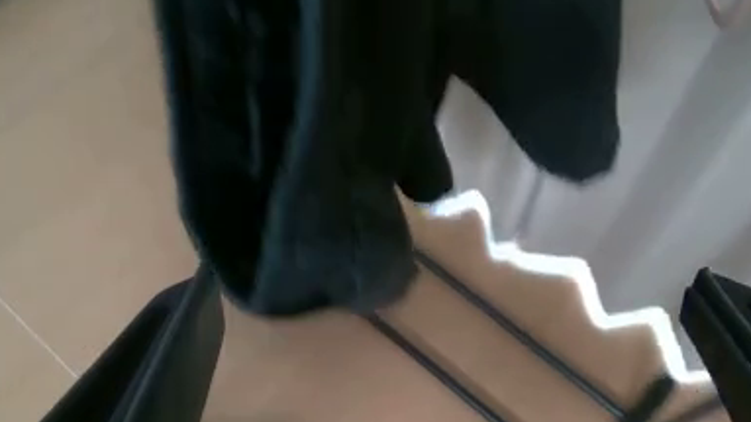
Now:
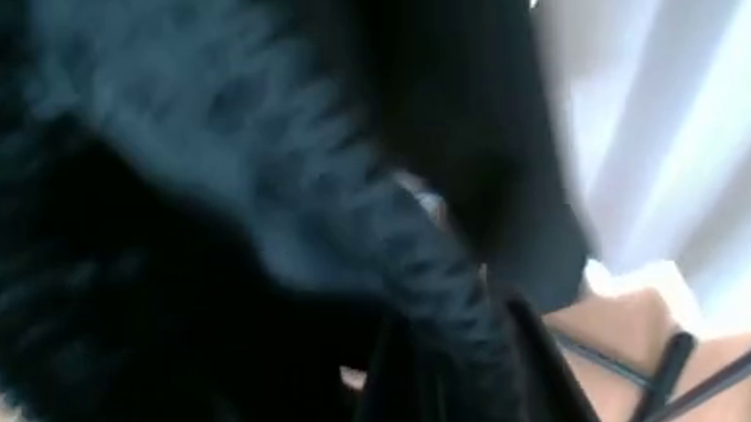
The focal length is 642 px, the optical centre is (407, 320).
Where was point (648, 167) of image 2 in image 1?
[662, 211]
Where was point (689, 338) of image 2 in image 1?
[670, 383]
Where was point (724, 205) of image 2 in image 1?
[724, 261]
